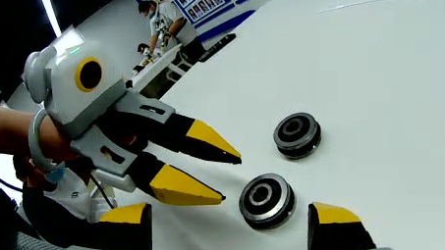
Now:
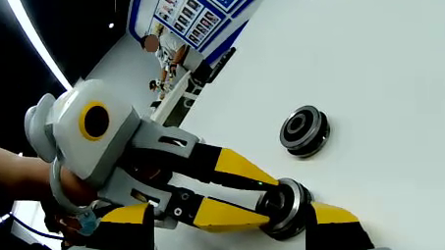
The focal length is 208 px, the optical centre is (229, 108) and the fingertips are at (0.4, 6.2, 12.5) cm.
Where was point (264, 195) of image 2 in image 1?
[251, 185]
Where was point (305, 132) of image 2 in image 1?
[300, 137]
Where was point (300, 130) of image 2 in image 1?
[295, 134]
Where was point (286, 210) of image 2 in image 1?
[271, 203]
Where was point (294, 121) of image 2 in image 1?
[290, 123]
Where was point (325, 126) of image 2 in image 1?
[318, 135]
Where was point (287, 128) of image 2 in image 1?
[282, 129]
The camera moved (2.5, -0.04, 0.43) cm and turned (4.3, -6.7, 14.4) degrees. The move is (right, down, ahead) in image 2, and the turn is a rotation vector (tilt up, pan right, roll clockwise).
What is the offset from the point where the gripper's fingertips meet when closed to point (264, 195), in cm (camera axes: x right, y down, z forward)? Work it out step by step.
Match in image 1: (251, 185)
Lens distortion: small
Without the rotation = (251, 185) rotated by (-4.3, 6.7, -14.4) degrees = (299, 194)
Disparity in x = 299 - 264 = 35 px
Pixels from centre = 299 - 229 = 70 px
Depth = (focal length * move right - pixels from centre * move ahead) / disparity = (208 * 2.5 - 70 * 0.43) / 35 = (520 - 30.1) / 35 = 489.9 / 35 = 14.0 cm
Right of the camera: about 2.5 cm
Down from the camera: about 6.3 cm
Offset = (right, down, depth) - fingertips = (2.5, 6.3, 14.0) - (0.4, 6.2, 12.5) = (2.1, 0.1, 1.5) cm
If I closed now, would that point be between the fingertips? maybe
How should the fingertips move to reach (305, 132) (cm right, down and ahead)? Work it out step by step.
Match in image 1: (300, 137)
Lens distortion: small
Without the rotation = (300, 137) rotated by (-4.3, 6.7, -14.4) degrees = (337, 132)
Disparity in x = 337 - 305 = 32 px
Pixels from centre = 337 - 229 = 108 px
Depth = (focal length * move right - pixels from centre * move ahead) / disparity = (208 * 2.5 - 108 * 0.43) / 32 = (520 - 46.44) / 32 = 473.56 / 32 = 14.8 cm
Right of the camera: about 5.7 cm
Down from the camera: about 1.8 cm
Offset = (right, down, depth) - fingertips = (5.7, 1.8, 14.8) - (0.4, 6.2, 12.5) = (5.3, -4.4, 2.3) cm
If I closed now, would that point be between the fingertips? no
